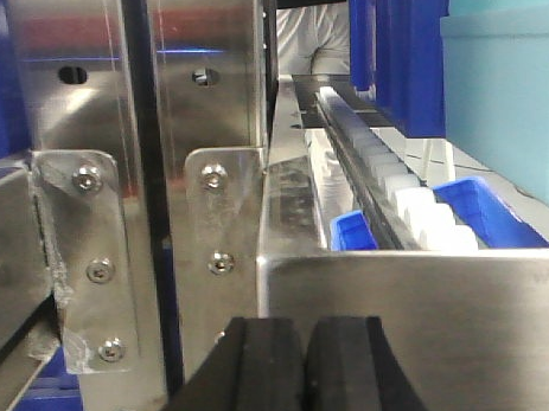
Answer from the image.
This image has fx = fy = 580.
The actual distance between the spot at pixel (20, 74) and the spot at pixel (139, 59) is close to 55 millimeters.
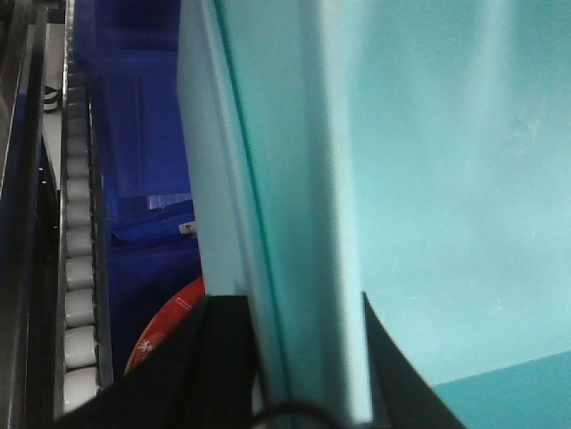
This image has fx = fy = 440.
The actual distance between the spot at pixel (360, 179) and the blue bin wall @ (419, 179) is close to 29 millimeters.
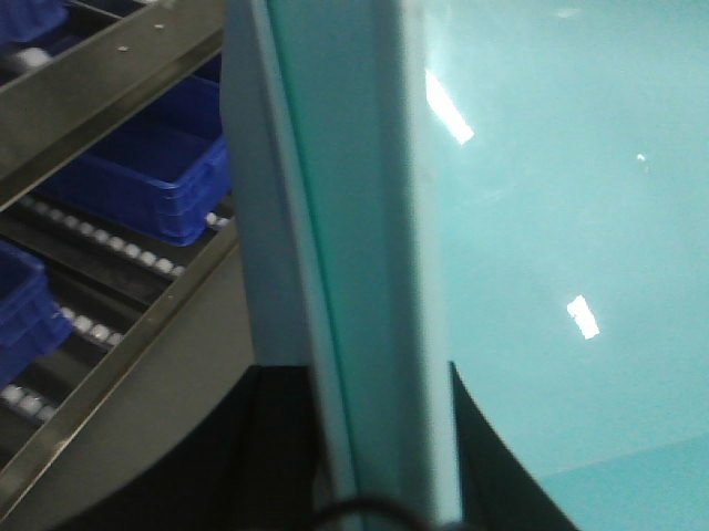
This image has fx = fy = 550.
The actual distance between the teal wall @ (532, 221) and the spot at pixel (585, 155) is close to 39 millimeters.
